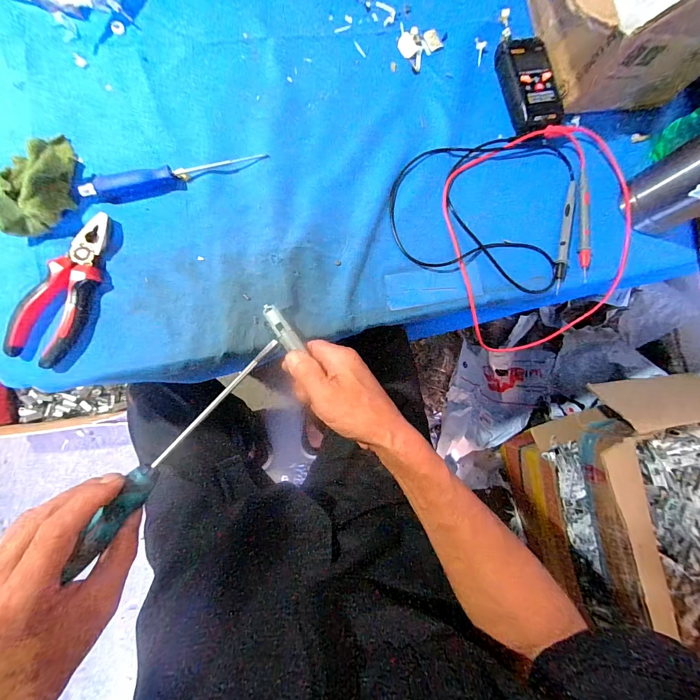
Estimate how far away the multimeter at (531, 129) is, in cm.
41.4
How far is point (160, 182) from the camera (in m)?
0.349
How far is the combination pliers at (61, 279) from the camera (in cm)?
33.3
